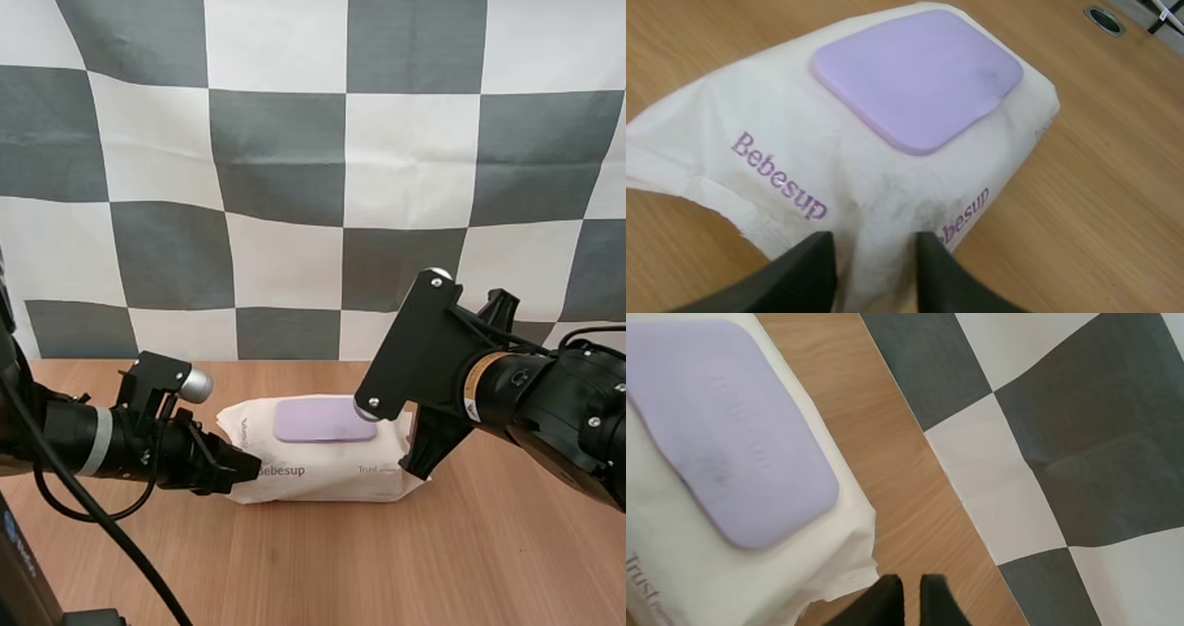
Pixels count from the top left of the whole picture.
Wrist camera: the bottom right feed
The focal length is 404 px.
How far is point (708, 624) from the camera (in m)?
0.16
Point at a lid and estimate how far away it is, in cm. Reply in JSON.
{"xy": [724, 428], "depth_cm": 18.2}
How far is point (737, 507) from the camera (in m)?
0.18
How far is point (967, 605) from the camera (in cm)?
36.6
